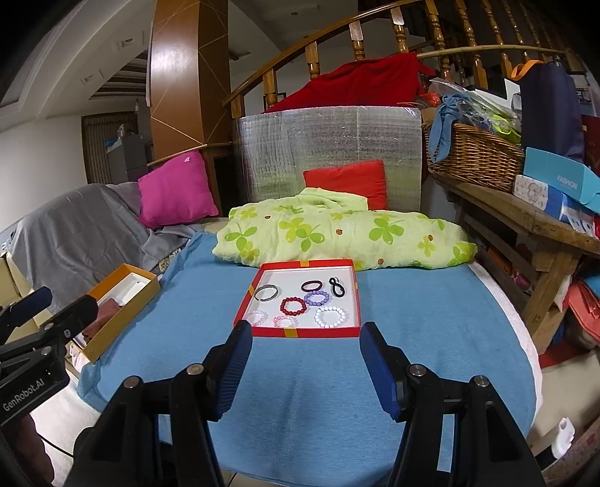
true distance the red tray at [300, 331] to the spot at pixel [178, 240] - 722 millimetres.
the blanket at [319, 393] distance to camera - 342 millimetres.
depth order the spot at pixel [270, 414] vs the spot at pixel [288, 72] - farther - The spot at pixel [288, 72].
